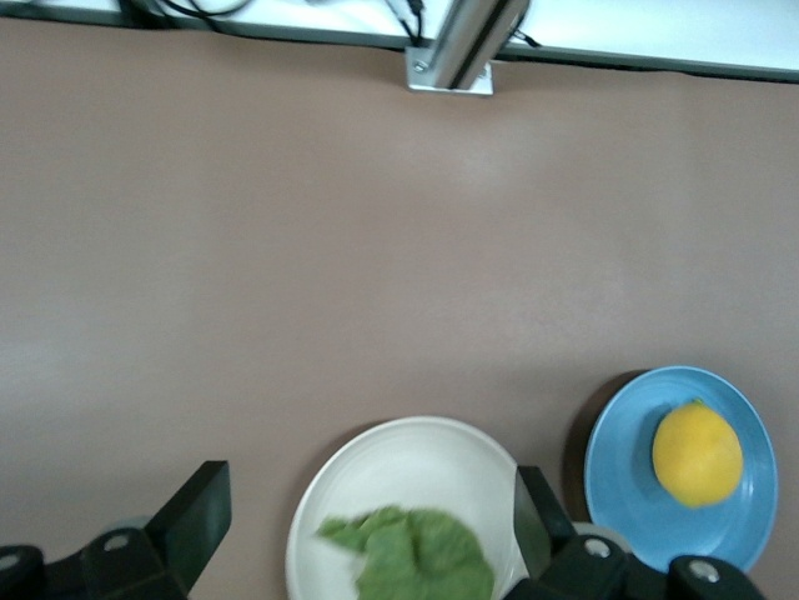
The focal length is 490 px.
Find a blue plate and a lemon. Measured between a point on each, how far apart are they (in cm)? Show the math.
Blue plate: pixel (628, 503), depth ≈ 42.5 cm
Lemon: pixel (697, 456), depth ≈ 40.2 cm
Gap in the image plane ≈ 6.7 cm
Depth gap = 42.5 − 40.2 = 2.3 cm
Distance = √(gap in the image plane² + depth gap²) = √(6.7² + 2.3²) = 7.1 cm
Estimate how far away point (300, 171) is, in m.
0.410
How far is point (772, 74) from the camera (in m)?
0.548
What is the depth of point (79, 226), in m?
0.365
